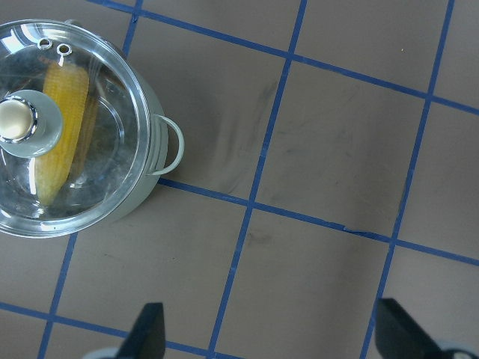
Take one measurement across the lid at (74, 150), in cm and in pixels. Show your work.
Physical size: about 23.0 cm
Opposite edges: (74, 25), (74, 231)
Size in the image = 231 - 25 = 206 px
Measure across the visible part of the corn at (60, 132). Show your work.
Physical size: about 17.3 cm
Opposite edges: (53, 200), (68, 62)
Size in the image = sqrt((68 - 53)^2 + (200 - 62)^2) = 139 px
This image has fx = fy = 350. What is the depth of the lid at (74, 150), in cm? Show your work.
Depth = focal length * physical size / size in the image = 350 * 23.0 / 206 = 39.1 cm
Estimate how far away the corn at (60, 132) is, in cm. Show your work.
Depth = focal length * physical size / size in the image = 350 * 17.3 / 139 = 43.6 cm
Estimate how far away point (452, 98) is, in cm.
55.7
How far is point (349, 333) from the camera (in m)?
0.545
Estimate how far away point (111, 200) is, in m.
0.391
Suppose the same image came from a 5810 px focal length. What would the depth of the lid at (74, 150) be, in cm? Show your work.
Depth = focal length * physical size / size in the image = 5810 * 23.0 / 206 = 648.7 cm
